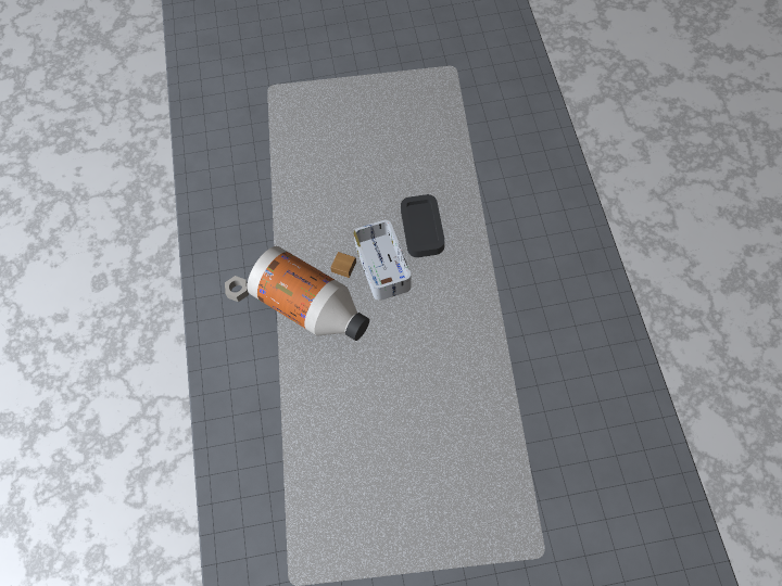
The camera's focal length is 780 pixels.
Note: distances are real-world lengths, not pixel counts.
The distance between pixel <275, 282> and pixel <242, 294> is 7.4 cm.
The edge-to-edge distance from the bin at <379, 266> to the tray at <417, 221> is 1.2 cm.
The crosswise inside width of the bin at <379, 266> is 4.1 cm.
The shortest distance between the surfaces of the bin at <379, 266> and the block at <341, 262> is 0.5 cm.
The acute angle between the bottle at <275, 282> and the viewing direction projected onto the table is 52°.
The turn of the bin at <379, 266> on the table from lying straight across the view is 72°.
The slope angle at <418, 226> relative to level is 0°.
